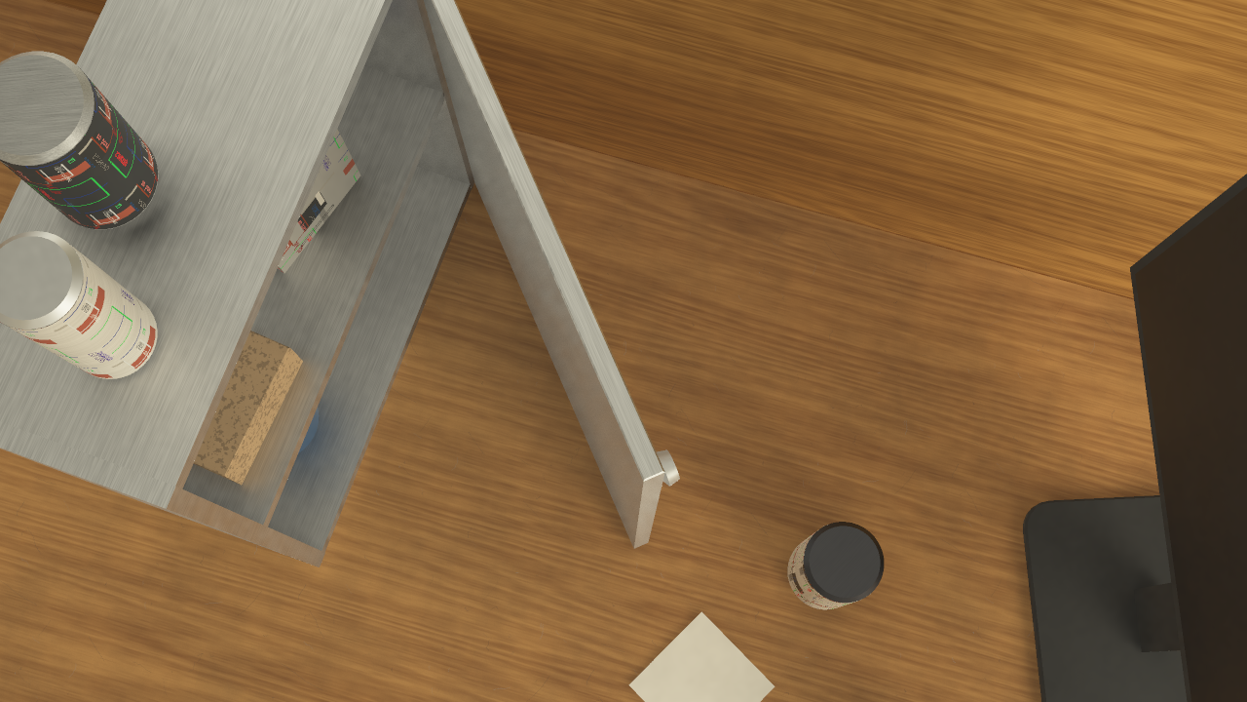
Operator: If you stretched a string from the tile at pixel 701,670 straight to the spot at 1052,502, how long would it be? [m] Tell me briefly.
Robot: roughly 0.35 m
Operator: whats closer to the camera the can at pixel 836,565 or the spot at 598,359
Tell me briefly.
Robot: The closer one is the spot at 598,359.
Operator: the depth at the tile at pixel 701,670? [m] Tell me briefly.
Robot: Somewhere near 1.28 m.
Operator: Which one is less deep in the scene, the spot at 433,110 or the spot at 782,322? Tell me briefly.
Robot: The spot at 433,110 sits closer.
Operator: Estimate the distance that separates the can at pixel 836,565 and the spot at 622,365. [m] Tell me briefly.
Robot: About 0.29 m, straight-line.
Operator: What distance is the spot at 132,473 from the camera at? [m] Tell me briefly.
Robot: About 0.86 m from the camera.
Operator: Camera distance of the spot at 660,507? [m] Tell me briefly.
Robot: That's 1.31 m.
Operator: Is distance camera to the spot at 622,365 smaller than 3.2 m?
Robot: Yes.
